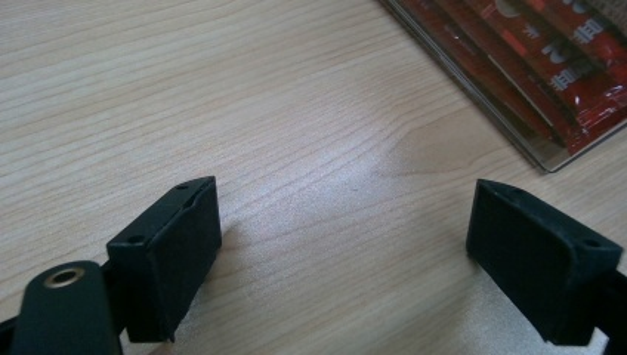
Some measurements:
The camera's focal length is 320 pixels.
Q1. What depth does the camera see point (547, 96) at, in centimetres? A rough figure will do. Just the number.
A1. 15

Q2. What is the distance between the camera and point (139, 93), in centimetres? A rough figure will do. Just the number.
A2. 16

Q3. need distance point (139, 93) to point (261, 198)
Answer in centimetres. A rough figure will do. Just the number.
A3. 8

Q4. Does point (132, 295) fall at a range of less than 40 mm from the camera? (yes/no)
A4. No.

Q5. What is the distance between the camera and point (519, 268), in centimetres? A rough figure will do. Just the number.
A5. 8

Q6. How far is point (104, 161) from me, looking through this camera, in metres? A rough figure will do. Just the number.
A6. 0.14

